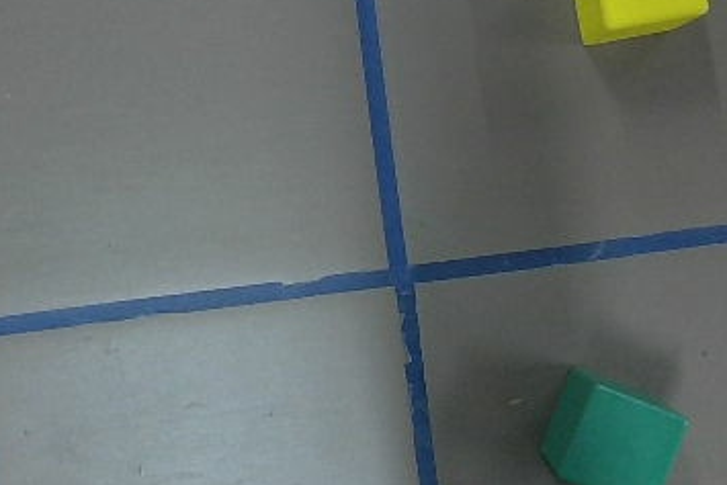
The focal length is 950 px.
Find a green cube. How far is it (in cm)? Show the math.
Pixel: (613, 441)
Edges: (553, 417), (673, 464)
Size in pixels = √((673 - 553)² + (464 - 417)²) = 129 px
True size ≈ 6.1 cm
Distance from the camera = focal length · true size / size in pixels = 950 · 6.1 / 129 = 44.9 cm
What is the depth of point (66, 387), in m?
0.505
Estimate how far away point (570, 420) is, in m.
0.471
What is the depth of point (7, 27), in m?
0.497
